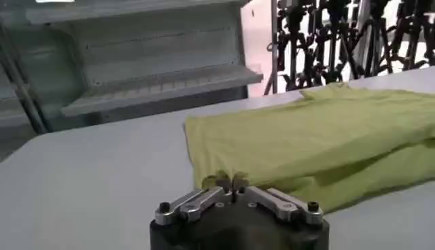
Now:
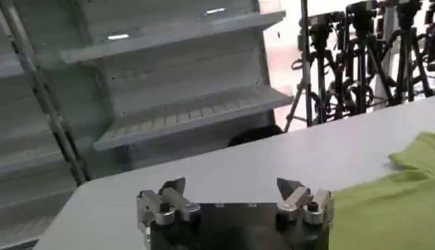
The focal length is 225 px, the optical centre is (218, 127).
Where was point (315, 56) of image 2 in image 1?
[289, 38]
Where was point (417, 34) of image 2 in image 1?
[388, 26]
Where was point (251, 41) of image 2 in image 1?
[229, 19]
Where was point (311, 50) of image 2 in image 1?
[285, 32]
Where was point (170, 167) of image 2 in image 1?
[125, 124]
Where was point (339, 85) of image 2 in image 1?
[308, 67]
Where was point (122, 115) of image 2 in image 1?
[95, 86]
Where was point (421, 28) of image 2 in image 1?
[392, 19]
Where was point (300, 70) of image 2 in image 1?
[276, 52]
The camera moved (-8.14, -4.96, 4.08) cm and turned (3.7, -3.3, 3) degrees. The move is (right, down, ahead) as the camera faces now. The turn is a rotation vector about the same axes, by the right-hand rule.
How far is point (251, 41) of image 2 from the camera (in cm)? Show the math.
In image 1: (229, 19)
Lens distortion: small
Corrected for the turn = (229, 19) rotated by (-3.7, 3.3, -3) degrees = (236, 35)
Parallax in x = 236 - 251 = -15 px
Pixels from centre = 236 - 218 = 18 px
Depth = (focal length * move right - pixels from centre * move ahead) / parallax = (225 * (-8.14) - 18 * 4.08) / (-15) = (-1831.5 - 73.44) / (-15) = -1904.94 / (-15) = 127.0 cm
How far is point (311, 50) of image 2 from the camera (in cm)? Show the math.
In image 1: (285, 32)
Lens distortion: small
Corrected for the turn = (285, 32) rotated by (-3.7, 3.3, -3) degrees = (293, 43)
Parallax in x = 293 - 311 = -18 px
Pixels from centre = 293 - 218 = 75 px
Depth = (focal length * move right - pixels from centre * move ahead) / parallax = (225 * (-8.14) - 75 * 4.08) / (-18) = (-1831.5 - 306) / (-18) = -2137.5 / (-18) = 118.8 cm
